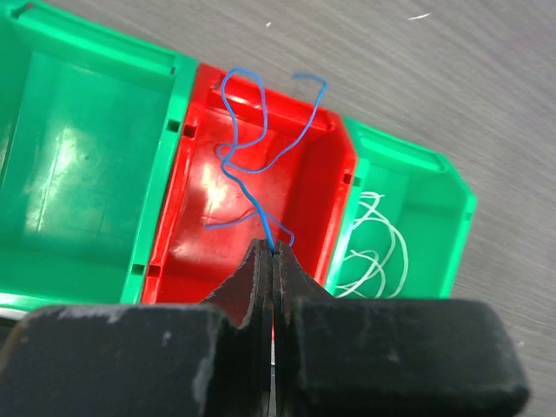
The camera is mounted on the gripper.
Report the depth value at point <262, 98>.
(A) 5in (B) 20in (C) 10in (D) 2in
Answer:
C
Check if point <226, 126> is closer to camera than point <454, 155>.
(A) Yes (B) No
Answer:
A
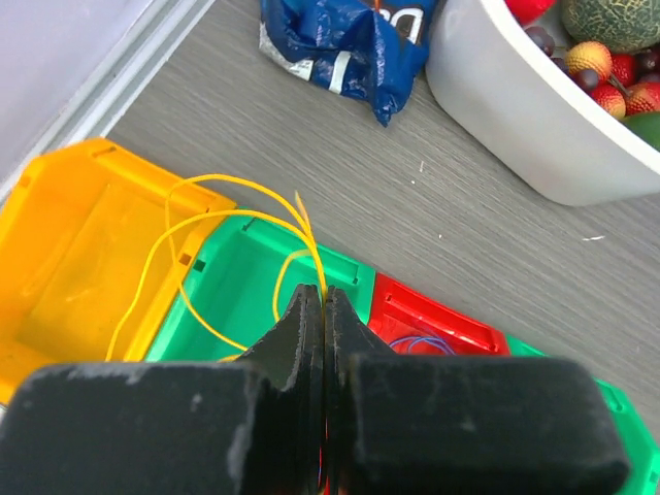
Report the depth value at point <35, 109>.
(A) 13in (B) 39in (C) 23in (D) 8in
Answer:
A
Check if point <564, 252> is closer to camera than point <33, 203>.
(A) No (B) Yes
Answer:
A
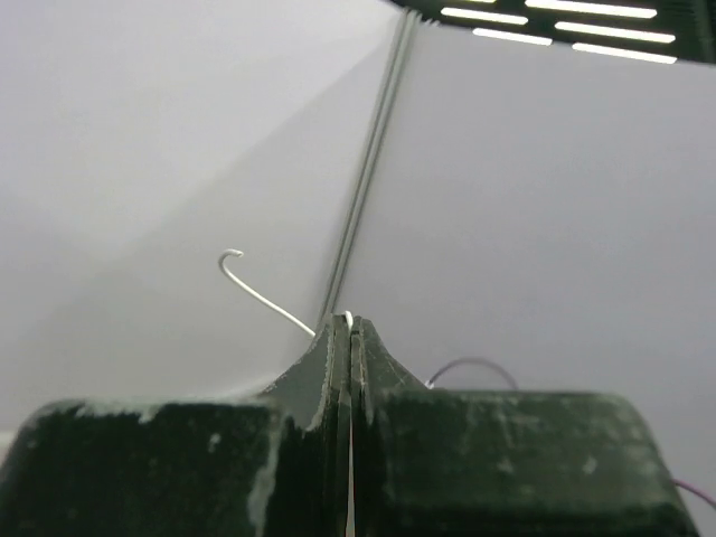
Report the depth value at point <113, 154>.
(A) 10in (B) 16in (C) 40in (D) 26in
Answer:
D
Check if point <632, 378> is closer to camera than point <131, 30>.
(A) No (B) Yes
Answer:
A
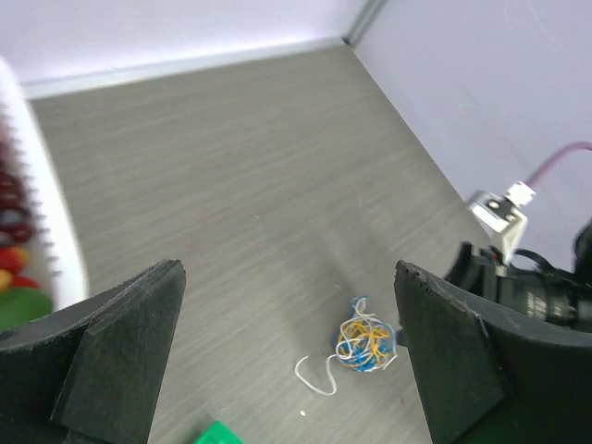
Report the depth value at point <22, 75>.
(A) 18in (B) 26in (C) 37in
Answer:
A
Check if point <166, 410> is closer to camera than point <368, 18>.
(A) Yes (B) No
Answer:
A
